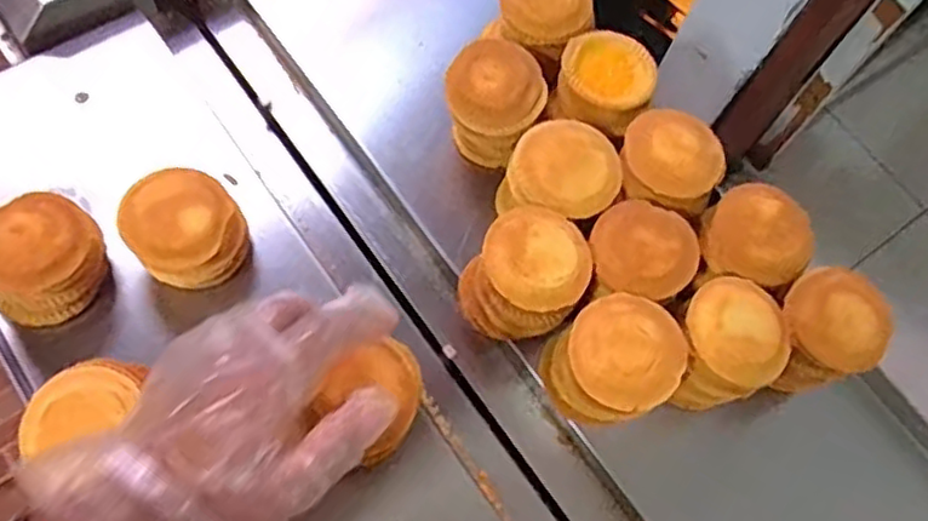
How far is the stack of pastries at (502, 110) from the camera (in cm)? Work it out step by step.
Opposite edges: (493, 36), (493, 169)
Real span ~ 10.0 cm
Apparent span = 169 - 36 = 133 px
Focal length ~ 770 px
Distance = focal length * real span / apparent span = 770 * 10.0 / 133 = 57.9 cm
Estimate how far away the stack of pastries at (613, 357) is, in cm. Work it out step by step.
Opposite edges: (540, 357), (688, 357)
Real span ~ 9.7 cm
Apparent span = 688 - 540 = 148 px
Distance = focal length * real span / apparent span = 770 * 9.7 / 148 = 50.5 cm
